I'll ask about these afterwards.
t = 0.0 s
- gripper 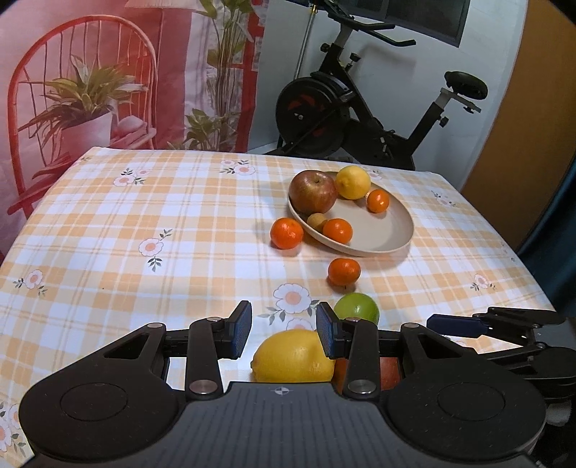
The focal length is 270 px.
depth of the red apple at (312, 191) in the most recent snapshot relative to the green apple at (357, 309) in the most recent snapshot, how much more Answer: 0.109 m
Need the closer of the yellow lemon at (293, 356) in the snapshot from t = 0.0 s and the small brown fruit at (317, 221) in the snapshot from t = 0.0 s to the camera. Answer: the yellow lemon
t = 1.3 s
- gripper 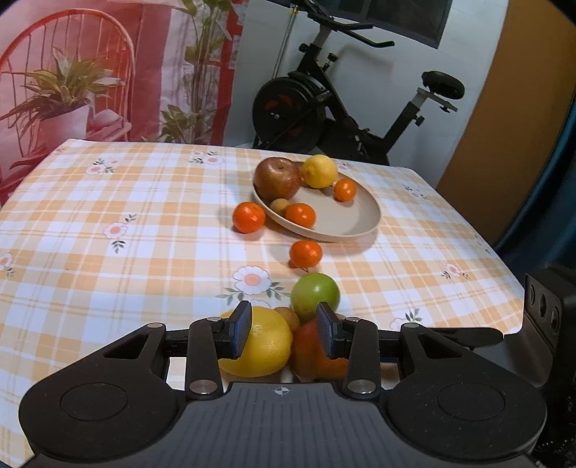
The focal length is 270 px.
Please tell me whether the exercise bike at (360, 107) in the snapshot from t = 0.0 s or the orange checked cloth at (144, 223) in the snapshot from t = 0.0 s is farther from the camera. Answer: the exercise bike
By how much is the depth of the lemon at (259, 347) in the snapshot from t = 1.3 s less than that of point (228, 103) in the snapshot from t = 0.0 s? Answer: 0.694 m
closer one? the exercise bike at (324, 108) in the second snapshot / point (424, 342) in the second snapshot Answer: point (424, 342) in the second snapshot
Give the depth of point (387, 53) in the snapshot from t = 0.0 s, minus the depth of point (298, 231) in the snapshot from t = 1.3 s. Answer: 0.806 m
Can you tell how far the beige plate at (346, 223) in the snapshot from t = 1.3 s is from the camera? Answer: 0.385 m
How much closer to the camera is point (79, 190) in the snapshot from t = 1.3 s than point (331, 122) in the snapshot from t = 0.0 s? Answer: 0.979 m
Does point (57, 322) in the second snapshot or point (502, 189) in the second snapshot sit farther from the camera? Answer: point (502, 189) in the second snapshot
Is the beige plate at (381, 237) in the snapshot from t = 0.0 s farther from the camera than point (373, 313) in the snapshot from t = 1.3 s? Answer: yes
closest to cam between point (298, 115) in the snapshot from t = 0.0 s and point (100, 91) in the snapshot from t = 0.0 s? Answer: point (100, 91) in the snapshot from t = 0.0 s
